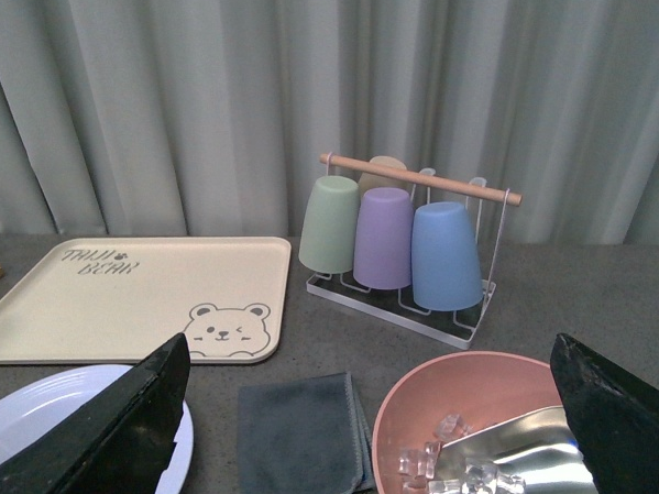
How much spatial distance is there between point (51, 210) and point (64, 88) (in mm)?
219

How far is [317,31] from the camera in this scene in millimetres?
598

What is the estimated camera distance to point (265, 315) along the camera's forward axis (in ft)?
1.848

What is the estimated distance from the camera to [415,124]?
0.664m

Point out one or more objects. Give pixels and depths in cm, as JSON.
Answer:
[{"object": "pink bowl", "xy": [436, 390], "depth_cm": 37.3}]

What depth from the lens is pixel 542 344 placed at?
519 mm

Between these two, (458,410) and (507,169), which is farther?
(507,169)

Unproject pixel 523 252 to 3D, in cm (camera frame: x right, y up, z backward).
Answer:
(31.0, -0.9, -70.2)

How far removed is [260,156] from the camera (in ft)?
2.238

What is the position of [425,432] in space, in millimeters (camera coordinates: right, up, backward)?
(82, -159, -373)

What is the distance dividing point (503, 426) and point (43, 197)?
0.781m

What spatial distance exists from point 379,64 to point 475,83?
0.143m

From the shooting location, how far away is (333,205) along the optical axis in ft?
1.698

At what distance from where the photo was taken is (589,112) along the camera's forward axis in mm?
651

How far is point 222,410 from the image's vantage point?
1.452 feet

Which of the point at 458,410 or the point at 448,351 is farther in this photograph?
the point at 448,351

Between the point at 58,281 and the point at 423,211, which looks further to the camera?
the point at 58,281

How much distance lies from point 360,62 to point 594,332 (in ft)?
1.583
